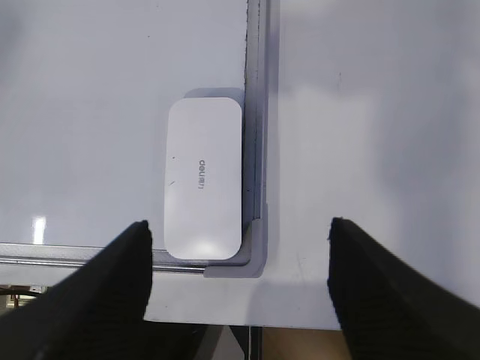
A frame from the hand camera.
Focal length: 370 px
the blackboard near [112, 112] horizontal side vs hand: left
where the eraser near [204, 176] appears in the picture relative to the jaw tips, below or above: above
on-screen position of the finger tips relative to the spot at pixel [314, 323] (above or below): above
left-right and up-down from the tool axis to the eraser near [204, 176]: left: 0.9 inches, down: 2.1 inches
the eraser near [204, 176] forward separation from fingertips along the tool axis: 6.4 inches
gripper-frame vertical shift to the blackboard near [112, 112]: down: 0.9 inches
